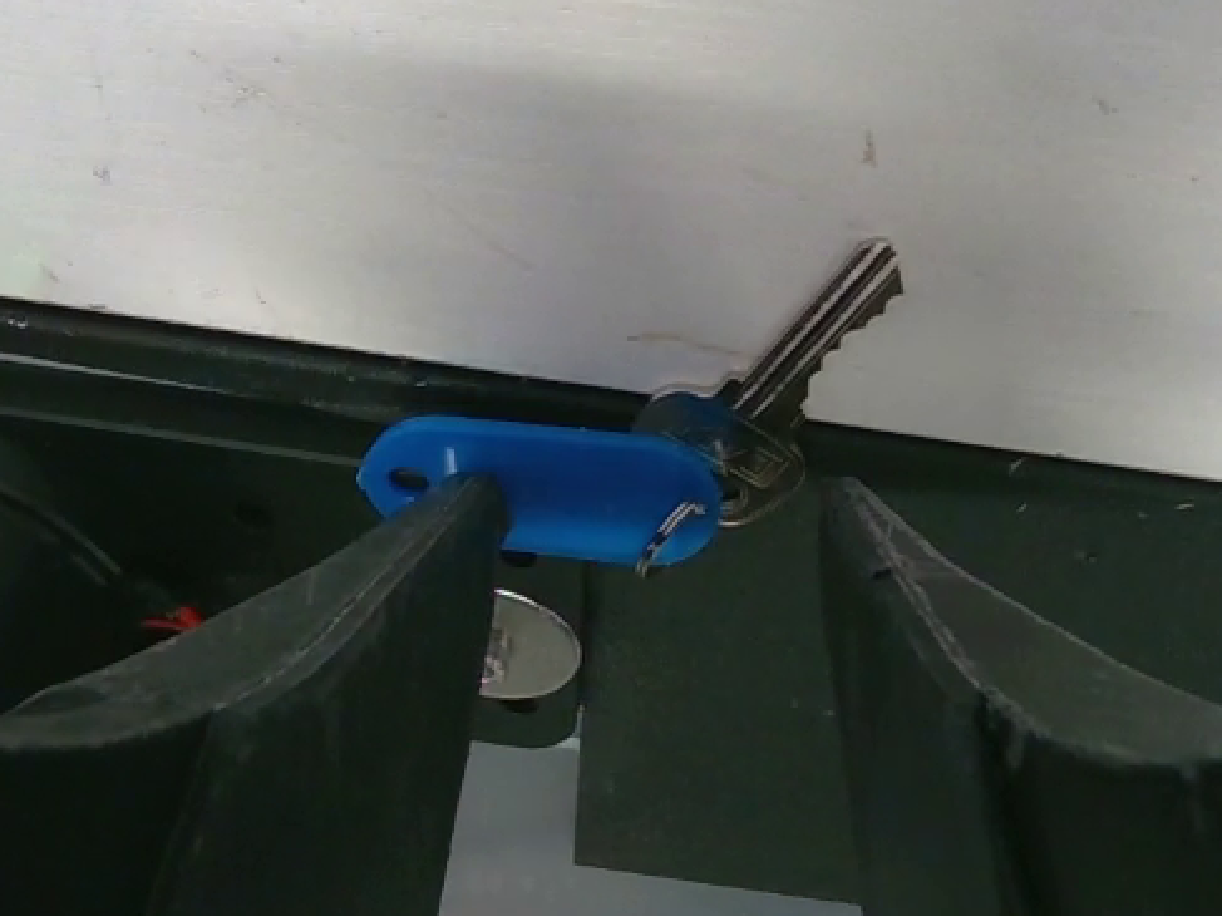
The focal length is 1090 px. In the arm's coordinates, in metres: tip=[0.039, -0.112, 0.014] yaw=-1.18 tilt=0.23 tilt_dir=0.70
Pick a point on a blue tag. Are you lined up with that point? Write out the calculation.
Blue tag: at (613, 490)
Spot straight below the gripper: (654, 483)
Offset right in the image ≈ -0.005 m
Offset up in the image ≈ 0.003 m
Image right, in the arm's axes = (cos(yaw), sin(yaw)) = (cos(-1.18), sin(-1.18)) = (0.381, -0.925)
Image up, in the arm's axes = (-sin(yaw), cos(yaw)) = (0.925, 0.381)
Move = offset right × image right + offset up × image up = -0.005 × (0.381, -0.925) + 0.003 × (0.925, 0.381) = (0.001, 0.006) m
Goal = tip + move = (0.039, -0.112) + (0.001, 0.006) = (0.040, -0.106) m
Distance to move = √(0.001² + 0.006²) = 0.006 m
Lined up (within 0.02 m)? 0.006 < 0.02, so yes
